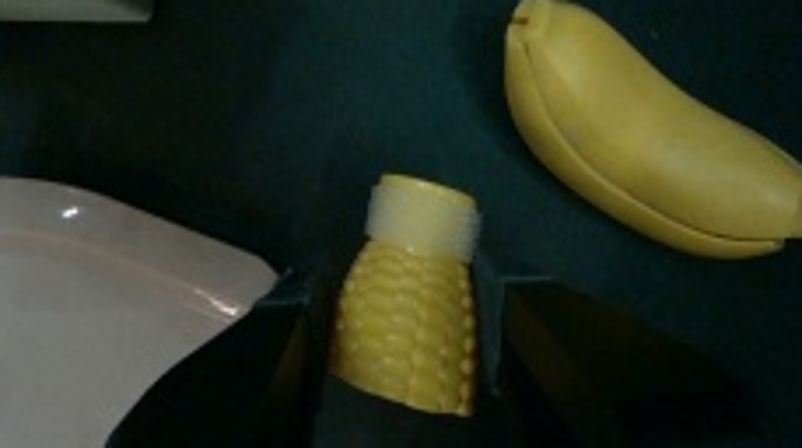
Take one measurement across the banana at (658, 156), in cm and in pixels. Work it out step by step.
Real size: about 8.2 cm
Opposite edges: (505, 46), (783, 246)
Apparent size = sqrt((783 - 505)^2 + (246 - 46)^2) = 342 px
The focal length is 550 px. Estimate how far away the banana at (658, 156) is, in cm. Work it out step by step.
Distance = focal length * real size / apparent size = 550 * 8.2 / 342 = 13.2 cm
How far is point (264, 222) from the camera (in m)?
0.168
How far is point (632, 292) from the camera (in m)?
0.169
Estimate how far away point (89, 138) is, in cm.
16.7
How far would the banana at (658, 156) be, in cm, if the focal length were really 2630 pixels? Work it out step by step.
Distance = focal length * real size / apparent size = 2630 * 8.2 / 342 = 63.1 cm
